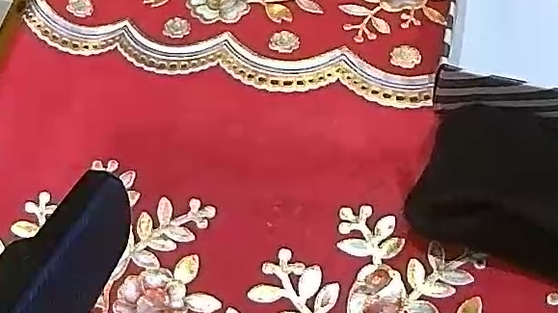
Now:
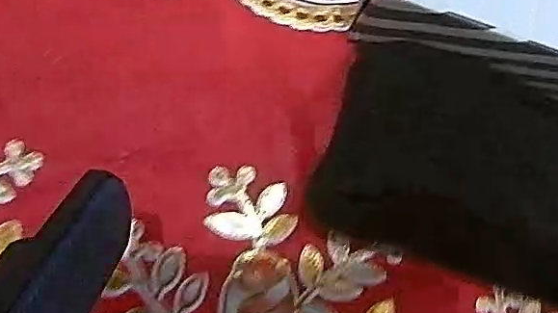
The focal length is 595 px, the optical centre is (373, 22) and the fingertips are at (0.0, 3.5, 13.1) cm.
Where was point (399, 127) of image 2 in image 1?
[467, 160]
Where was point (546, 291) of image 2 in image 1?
out of view
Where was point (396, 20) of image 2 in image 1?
[459, 88]
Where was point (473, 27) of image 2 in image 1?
[512, 84]
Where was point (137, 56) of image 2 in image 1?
[282, 136]
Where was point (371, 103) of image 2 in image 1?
[448, 152]
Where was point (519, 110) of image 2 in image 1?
out of view
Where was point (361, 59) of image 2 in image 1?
[443, 122]
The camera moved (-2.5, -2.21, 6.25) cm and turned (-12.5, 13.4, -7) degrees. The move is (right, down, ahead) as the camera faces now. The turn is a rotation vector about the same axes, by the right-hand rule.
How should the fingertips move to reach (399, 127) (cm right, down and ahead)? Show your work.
In image 1: (467, 160)
Lens distortion: small
With the camera's turn undone = (467, 160) rotated by (12.5, -13.4, 7) degrees = (317, 29)
Shift in y = 29 − 127 = -98 px
Pixels from centre = 29 − 22 = 7 px
Depth = (focal length × move down − pixels from centre × move ahead) / shift = (595 × (-2.21) − 7 × 6.25) / (-98) = (-1314.95 − 43.75) / (-98) = -1358.7 / (-98) = 13.9 cm
Right of the camera = (x − centre x) × depth / focal length = (399 − 373) × 13.9 / 595 = 0.6 cm
Down from the camera = (y − centre y) × depth / focal length = (127 − 22) × 13.9 / 595 = 2.5 cm
Offset = (right, down, depth) − fingertips = (0.6, 2.5, 13.9) − (0.0, 3.5, 13.1) = (0.6, -1.0, 0.8) cm
Between the fingers? maybe
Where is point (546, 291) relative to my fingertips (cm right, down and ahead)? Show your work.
In image 1: out of view, so can't triangulate
Depth by eye ≈ 14.9 cm
Right of the camera ≈ 4.8 cm
Down from the camera ≈ 7.5 cm
Offset = (right, down, depth) − fingertips = (4.8, 7.5, 14.9) − (0.0, 3.5, 13.1) = (4.8, 4.0, 1.8) cm
Between the fingers? no
